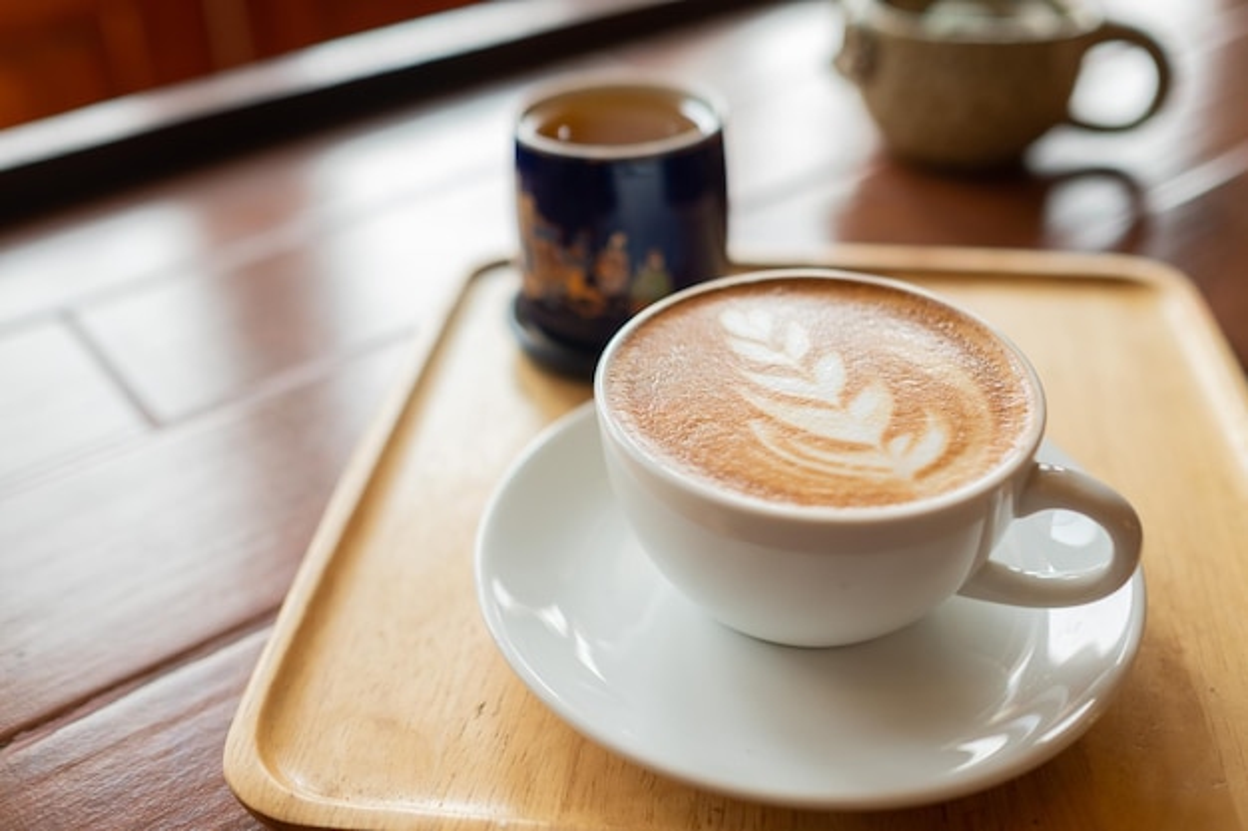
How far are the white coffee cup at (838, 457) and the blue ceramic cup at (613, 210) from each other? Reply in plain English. It comes to 14.9 centimeters.
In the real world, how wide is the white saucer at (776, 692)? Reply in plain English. Maybe 14.2 centimeters.
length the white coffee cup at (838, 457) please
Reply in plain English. Best guess, 12.7 centimeters.
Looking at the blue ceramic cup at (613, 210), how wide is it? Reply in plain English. Around 6.5 centimeters across.
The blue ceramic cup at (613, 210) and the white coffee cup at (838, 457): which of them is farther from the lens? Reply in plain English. The more distant is the blue ceramic cup.
